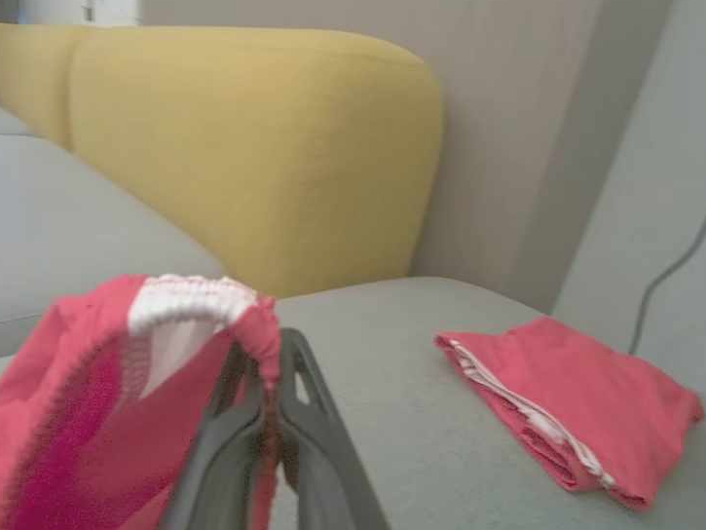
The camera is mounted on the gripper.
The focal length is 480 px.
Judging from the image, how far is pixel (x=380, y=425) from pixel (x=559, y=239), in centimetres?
~64.8 centimetres
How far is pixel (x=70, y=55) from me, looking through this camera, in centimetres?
Somewhere near 136.4 centimetres.
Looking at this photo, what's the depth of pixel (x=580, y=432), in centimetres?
Maybe 39.6 centimetres.
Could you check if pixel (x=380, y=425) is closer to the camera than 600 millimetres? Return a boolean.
True
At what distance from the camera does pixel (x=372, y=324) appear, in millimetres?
Estimated at 532 millimetres.
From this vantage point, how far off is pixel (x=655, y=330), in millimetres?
It's roughly 887 millimetres from the lens.
